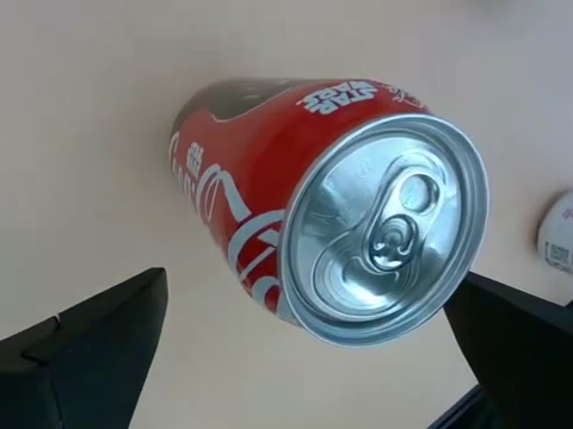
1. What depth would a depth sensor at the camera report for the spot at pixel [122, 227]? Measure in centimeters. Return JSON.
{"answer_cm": 16.8}
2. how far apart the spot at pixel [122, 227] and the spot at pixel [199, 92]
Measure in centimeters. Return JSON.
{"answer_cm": 6.9}
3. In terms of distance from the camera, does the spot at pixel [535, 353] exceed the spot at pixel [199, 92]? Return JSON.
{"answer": false}
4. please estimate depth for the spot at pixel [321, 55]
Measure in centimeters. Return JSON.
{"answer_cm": 19.1}
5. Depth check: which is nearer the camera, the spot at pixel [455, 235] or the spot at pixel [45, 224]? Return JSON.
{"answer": "spot at pixel [455, 235]"}
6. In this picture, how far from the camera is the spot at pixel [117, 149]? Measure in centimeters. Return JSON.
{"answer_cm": 15.7}
